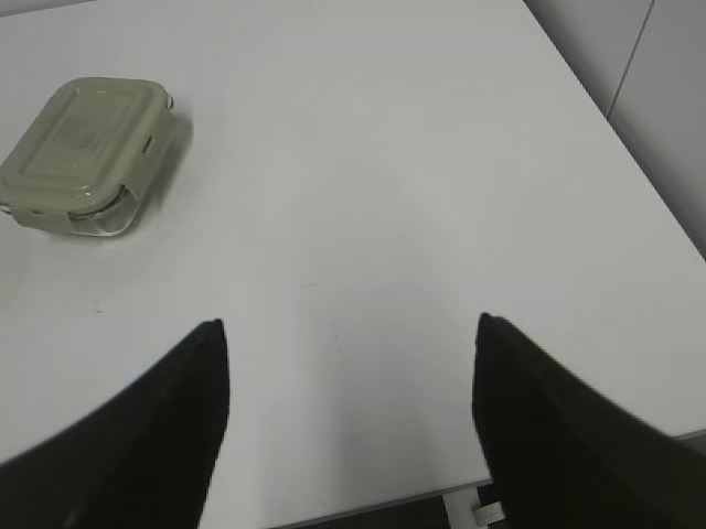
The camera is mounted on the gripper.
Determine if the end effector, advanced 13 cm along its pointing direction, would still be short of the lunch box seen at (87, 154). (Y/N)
Y
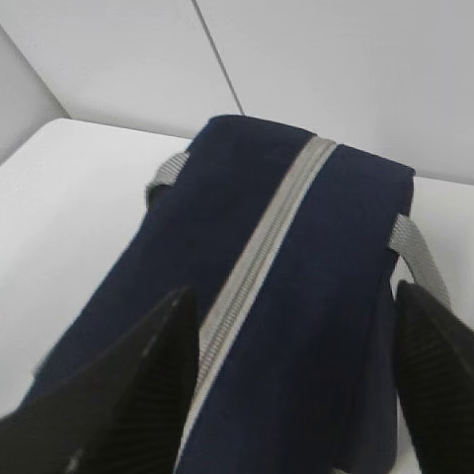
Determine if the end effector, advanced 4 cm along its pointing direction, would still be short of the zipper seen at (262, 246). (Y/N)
Y
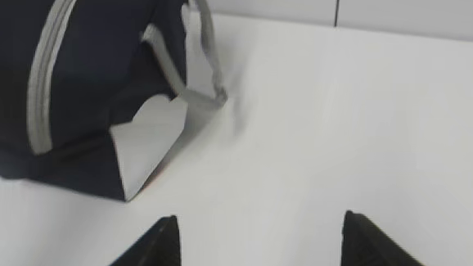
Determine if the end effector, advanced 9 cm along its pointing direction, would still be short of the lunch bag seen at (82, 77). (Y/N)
Y
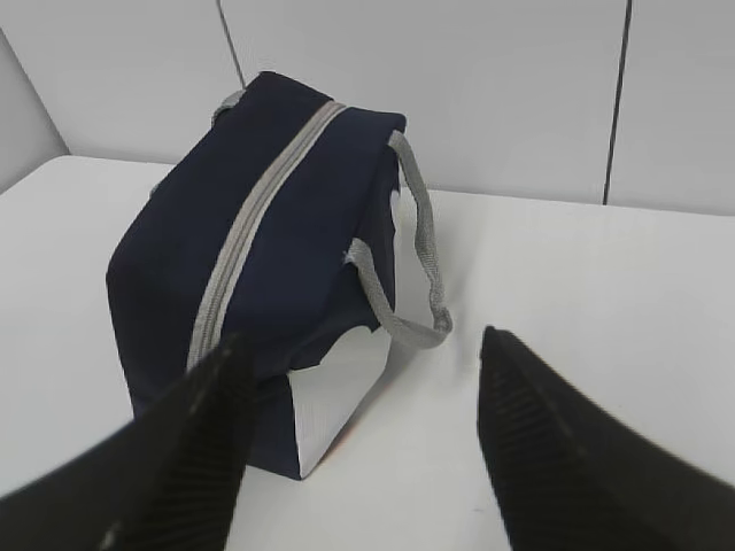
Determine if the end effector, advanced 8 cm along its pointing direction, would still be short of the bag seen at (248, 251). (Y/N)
Y
